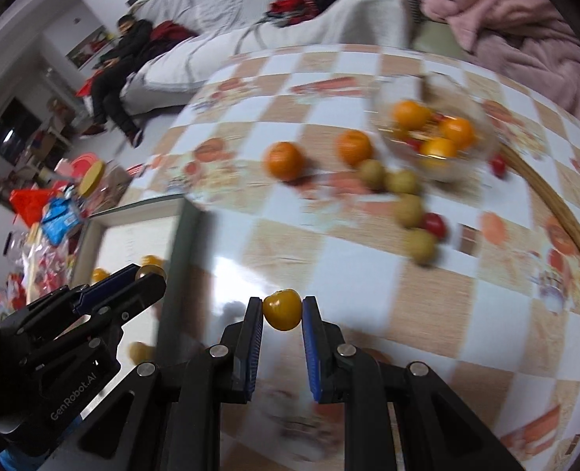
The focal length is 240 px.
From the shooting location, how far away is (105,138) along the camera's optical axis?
1.936 metres

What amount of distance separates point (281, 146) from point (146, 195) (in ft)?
0.693

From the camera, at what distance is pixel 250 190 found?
0.238 metres

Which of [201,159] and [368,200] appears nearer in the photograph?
[368,200]

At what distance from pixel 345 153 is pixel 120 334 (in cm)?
21.1

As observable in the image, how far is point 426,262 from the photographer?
6.40 inches

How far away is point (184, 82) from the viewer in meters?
0.958

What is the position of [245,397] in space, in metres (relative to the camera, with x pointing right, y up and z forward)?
(-0.013, -0.048, 0.059)

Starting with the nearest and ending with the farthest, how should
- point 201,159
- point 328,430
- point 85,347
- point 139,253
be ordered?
point 85,347
point 328,430
point 139,253
point 201,159

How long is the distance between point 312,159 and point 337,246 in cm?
9.6

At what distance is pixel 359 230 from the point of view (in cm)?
18.9

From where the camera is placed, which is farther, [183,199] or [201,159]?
[201,159]

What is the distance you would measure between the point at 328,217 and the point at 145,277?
0.148 metres

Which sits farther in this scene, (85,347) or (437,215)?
(437,215)

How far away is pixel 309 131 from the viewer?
0.824ft

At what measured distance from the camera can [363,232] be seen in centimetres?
18.8

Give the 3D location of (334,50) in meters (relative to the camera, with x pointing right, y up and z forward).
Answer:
(0.075, 0.305, 0.308)

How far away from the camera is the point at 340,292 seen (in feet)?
0.570

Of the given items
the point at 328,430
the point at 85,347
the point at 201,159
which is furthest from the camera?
the point at 201,159

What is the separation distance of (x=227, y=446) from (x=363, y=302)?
6.57 inches

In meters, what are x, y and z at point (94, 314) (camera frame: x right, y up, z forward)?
(-0.103, -0.041, 0.092)

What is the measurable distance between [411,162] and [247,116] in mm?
223

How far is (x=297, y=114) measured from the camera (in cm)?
26.9
